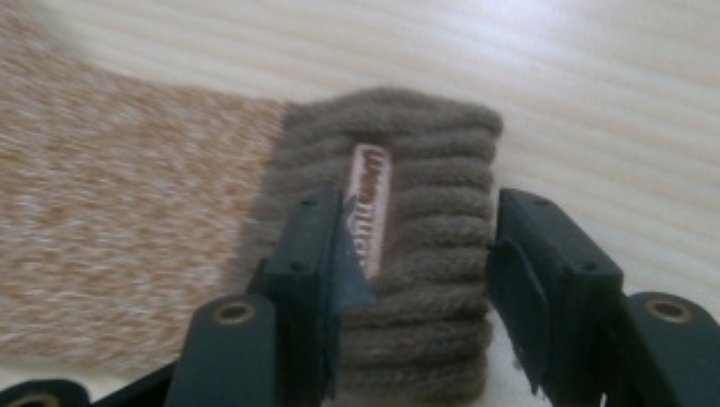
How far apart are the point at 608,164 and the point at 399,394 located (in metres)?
0.09

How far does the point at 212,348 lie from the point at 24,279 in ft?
0.36

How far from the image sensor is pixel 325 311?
0.08 m

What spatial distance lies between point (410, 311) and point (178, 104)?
0.363 feet

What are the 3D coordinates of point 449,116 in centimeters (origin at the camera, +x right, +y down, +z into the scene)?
(2.6, -2.6, 14.6)

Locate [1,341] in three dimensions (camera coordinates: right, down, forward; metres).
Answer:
(-0.095, 0.037, 0.135)

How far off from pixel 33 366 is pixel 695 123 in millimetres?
203

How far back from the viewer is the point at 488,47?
17.3 cm

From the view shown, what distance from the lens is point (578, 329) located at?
73mm

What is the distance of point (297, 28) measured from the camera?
18.2 centimetres

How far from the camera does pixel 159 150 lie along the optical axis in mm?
162

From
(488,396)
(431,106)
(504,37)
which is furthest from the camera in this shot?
(504,37)

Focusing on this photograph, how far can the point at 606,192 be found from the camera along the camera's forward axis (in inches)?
5.77

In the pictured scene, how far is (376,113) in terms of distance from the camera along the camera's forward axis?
15.1 cm

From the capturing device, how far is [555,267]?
0.08 meters

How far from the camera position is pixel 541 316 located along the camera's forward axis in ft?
0.26

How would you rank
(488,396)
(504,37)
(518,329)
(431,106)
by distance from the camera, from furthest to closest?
(504,37) > (431,106) > (488,396) > (518,329)

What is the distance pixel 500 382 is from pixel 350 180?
2.55 inches

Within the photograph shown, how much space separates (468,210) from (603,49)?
93 millimetres

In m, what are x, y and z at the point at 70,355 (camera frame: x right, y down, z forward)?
(-0.076, 0.040, 0.133)

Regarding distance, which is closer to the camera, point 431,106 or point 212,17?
point 431,106

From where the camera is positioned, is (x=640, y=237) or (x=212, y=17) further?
(x=212, y=17)

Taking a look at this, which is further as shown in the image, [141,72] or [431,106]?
[141,72]
